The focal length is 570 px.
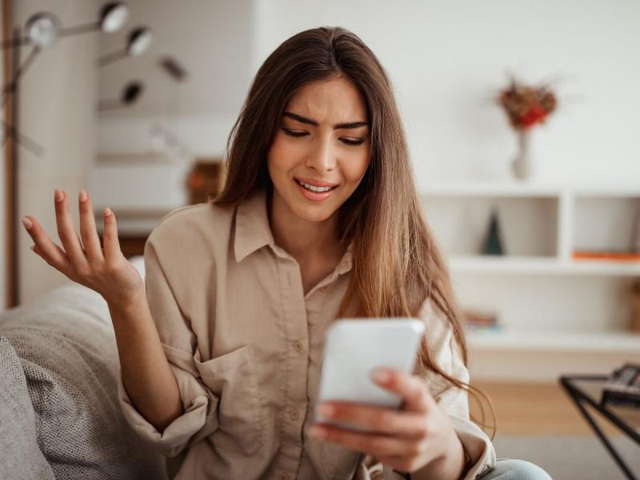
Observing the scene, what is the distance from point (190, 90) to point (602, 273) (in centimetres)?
278

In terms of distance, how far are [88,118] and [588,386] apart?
11.1 feet

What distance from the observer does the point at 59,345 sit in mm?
1039

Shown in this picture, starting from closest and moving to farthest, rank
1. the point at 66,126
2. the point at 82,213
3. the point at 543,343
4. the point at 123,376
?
1. the point at 82,213
2. the point at 123,376
3. the point at 543,343
4. the point at 66,126

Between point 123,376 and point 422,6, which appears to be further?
point 422,6

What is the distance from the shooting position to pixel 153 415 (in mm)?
1014

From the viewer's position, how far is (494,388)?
3324 mm

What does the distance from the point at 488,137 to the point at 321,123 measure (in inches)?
105

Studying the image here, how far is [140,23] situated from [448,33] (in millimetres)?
2019

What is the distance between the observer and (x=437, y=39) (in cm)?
344

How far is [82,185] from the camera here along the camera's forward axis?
152 inches

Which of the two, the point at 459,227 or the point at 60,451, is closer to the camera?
the point at 60,451

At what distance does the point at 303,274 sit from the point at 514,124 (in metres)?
2.43

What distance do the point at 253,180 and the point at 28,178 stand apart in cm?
299

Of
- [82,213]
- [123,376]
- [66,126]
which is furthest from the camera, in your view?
[66,126]

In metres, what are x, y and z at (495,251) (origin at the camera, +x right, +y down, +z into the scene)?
(1.03, 0.07, 3.35)

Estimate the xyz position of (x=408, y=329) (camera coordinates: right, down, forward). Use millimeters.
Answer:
(91, 92, 585)

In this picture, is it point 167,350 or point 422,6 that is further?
point 422,6

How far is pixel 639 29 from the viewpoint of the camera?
132 inches

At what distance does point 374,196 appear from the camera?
113 centimetres

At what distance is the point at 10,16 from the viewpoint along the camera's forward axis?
3.54 meters

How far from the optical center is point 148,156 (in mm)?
3803

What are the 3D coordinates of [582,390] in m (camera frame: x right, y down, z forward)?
(0.88, 0.51, 1.92)
